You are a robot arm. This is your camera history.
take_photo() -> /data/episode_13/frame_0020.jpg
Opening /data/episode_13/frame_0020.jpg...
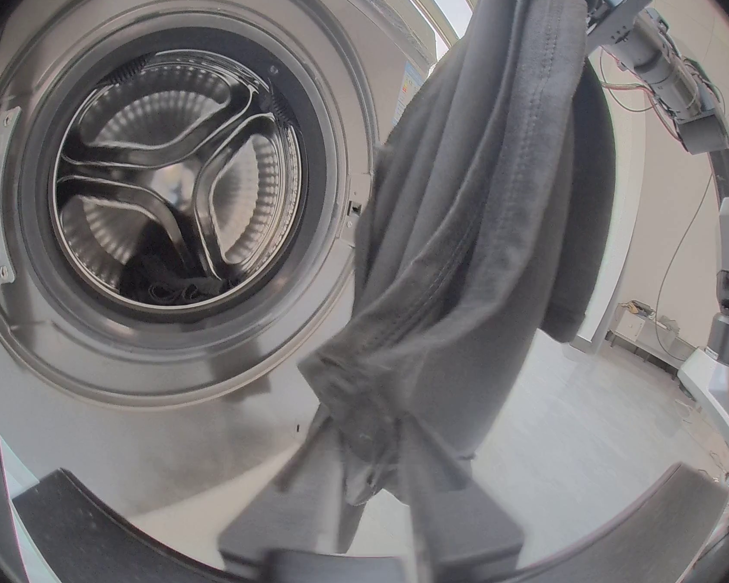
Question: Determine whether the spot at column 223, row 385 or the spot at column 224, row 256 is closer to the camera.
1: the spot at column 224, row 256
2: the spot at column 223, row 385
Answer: 2: the spot at column 223, row 385

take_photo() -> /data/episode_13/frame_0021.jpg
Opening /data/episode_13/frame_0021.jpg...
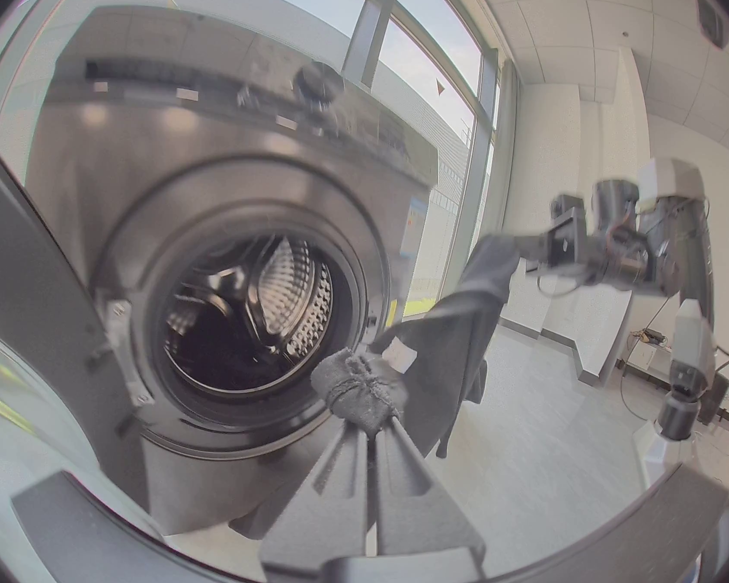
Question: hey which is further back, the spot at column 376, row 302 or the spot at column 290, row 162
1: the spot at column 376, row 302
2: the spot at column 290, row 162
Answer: 1: the spot at column 376, row 302

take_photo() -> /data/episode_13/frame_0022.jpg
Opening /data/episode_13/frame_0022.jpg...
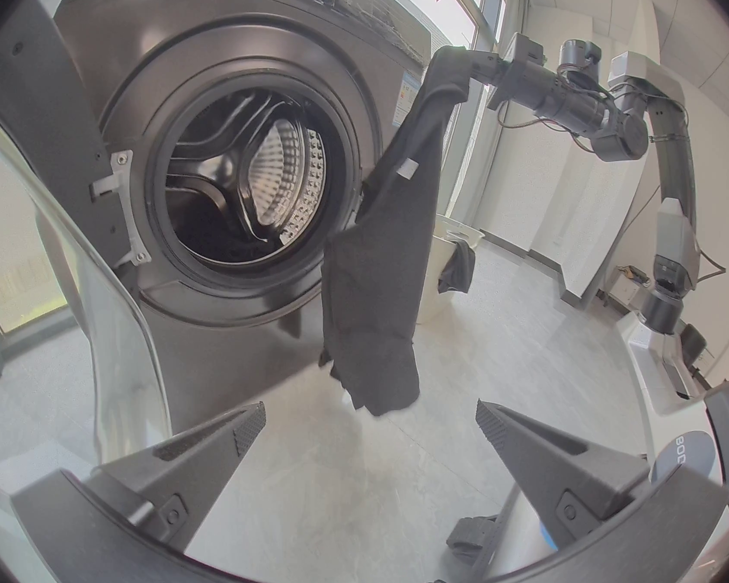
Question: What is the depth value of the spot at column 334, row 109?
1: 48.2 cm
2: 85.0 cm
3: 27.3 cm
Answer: 3: 27.3 cm

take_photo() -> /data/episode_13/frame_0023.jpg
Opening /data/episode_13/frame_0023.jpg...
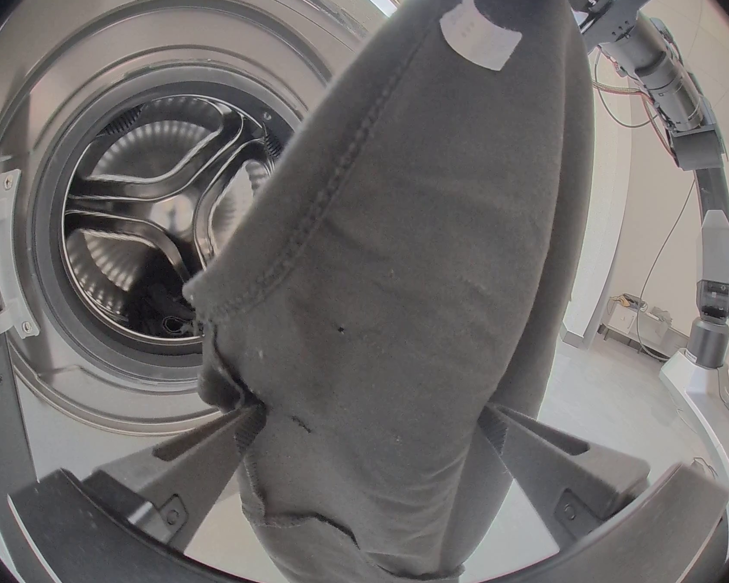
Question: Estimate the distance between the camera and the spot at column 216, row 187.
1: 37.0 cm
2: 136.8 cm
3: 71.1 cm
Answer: 1: 37.0 cm

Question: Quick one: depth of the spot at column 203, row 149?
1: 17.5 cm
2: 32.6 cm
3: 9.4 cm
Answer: 2: 32.6 cm

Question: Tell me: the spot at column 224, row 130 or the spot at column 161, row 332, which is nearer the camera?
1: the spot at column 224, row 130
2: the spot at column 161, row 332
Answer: 2: the spot at column 161, row 332

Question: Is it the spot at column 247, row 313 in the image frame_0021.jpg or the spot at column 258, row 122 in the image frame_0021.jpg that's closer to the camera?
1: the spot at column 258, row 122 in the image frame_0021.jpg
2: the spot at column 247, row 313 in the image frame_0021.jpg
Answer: 1: the spot at column 258, row 122 in the image frame_0021.jpg

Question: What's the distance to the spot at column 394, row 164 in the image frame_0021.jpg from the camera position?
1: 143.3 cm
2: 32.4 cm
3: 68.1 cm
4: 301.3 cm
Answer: 2: 32.4 cm

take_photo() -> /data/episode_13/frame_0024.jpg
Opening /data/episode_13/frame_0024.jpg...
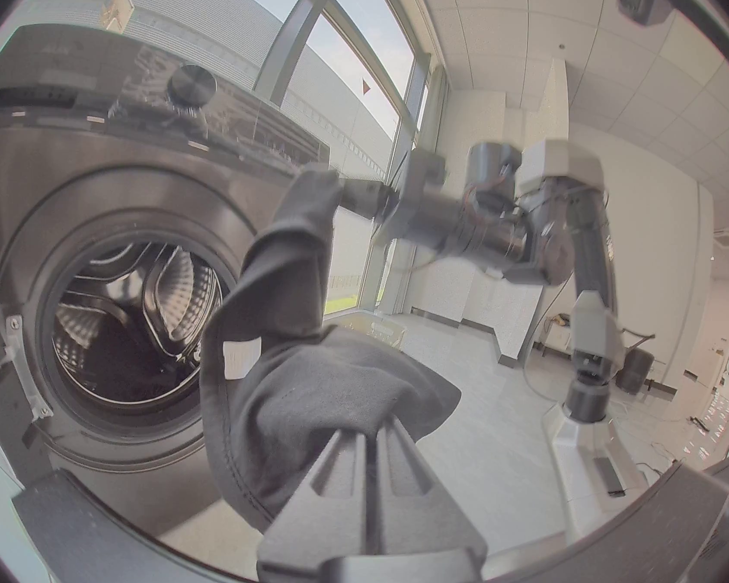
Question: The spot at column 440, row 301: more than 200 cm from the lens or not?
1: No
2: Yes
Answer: 2: Yes

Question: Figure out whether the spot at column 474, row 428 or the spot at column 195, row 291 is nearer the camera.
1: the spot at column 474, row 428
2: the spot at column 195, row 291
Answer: 2: the spot at column 195, row 291

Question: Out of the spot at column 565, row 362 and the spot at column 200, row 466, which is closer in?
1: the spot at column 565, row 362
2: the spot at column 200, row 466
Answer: 2: the spot at column 200, row 466

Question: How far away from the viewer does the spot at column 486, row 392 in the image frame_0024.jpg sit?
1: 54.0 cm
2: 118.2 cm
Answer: 2: 118.2 cm

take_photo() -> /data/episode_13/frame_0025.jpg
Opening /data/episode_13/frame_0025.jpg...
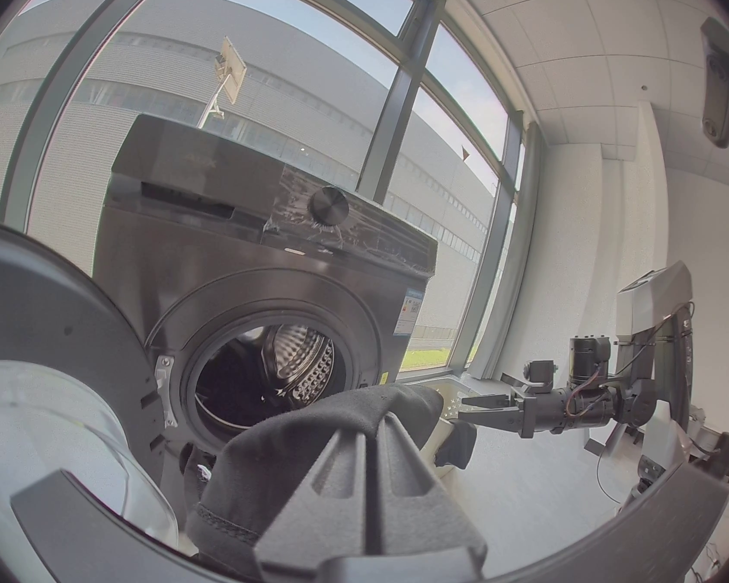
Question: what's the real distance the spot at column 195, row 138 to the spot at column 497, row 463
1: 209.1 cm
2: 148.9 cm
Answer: 2: 148.9 cm

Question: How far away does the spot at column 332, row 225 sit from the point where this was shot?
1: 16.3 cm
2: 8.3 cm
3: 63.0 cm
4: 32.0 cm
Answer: 4: 32.0 cm

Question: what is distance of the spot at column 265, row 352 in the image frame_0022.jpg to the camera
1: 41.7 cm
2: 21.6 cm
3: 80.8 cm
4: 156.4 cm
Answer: 1: 41.7 cm

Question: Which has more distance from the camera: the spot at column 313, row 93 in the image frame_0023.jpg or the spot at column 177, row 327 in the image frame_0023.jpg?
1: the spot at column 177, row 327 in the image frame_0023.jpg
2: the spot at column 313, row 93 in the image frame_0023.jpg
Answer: 1: the spot at column 177, row 327 in the image frame_0023.jpg

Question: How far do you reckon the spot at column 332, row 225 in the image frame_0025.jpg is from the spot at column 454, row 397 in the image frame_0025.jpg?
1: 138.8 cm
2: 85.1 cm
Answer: 2: 85.1 cm

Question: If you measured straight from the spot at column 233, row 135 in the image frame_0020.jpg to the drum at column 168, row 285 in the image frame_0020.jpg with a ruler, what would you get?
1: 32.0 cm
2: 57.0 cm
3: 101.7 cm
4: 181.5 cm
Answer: 1: 32.0 cm

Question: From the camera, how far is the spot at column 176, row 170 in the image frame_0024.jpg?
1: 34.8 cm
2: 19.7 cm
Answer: 2: 19.7 cm

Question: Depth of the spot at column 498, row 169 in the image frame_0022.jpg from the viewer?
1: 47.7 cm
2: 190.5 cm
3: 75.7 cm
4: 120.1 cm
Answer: 2: 190.5 cm

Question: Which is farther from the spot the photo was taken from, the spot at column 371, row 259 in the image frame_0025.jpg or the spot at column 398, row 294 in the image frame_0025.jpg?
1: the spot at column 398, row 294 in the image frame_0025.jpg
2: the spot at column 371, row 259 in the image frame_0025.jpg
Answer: 1: the spot at column 398, row 294 in the image frame_0025.jpg

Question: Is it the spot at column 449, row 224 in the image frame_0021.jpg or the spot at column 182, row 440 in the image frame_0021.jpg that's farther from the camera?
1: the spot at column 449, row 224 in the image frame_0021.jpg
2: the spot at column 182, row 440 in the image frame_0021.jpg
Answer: 1: the spot at column 449, row 224 in the image frame_0021.jpg

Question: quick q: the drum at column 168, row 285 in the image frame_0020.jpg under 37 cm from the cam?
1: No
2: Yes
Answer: 2: Yes

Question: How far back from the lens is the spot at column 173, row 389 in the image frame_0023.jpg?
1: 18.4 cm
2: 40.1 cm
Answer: 1: 18.4 cm

